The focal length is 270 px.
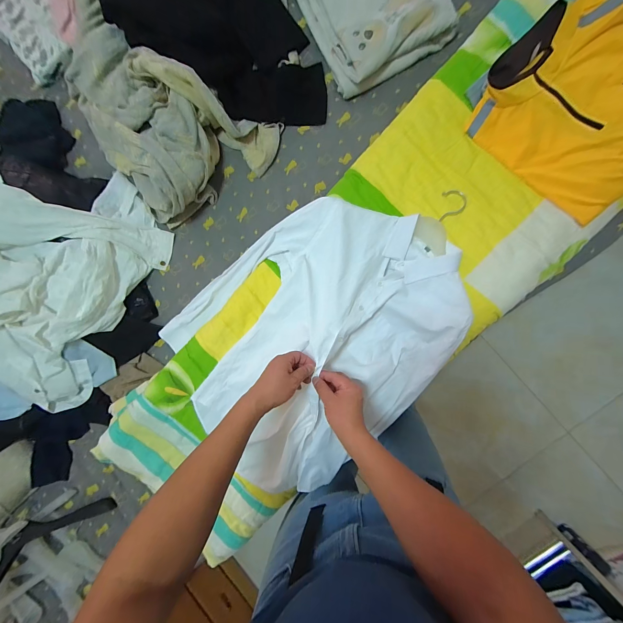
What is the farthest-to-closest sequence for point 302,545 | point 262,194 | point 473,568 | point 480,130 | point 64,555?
1. point 64,555
2. point 262,194
3. point 480,130
4. point 302,545
5. point 473,568

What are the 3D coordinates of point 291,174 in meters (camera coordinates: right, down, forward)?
(-0.056, -0.380, 0.756)

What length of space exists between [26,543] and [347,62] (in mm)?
1631

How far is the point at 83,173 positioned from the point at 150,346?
59.3 centimetres

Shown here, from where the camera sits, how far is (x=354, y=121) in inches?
28.93

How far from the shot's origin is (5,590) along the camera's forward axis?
846 mm

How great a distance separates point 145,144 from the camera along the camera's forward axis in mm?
659

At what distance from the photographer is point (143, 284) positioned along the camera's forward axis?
802 mm

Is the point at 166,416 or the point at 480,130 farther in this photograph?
the point at 166,416

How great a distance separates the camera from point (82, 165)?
864mm

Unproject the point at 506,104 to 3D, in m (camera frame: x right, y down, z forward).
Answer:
(0.407, -0.432, 0.569)

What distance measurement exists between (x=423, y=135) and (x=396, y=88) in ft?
0.66

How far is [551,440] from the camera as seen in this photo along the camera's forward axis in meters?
1.23

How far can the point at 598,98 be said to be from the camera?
558 mm

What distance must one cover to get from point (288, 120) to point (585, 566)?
1.79m

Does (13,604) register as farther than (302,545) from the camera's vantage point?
Yes

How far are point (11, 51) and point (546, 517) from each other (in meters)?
2.66

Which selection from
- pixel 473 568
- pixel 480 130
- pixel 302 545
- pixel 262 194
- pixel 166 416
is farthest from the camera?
pixel 262 194

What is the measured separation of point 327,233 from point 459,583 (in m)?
0.56

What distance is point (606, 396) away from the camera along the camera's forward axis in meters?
1.21

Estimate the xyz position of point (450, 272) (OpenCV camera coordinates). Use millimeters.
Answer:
(291, -82, 568)

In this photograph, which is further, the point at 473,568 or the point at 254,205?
the point at 254,205

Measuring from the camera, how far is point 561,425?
1225 mm
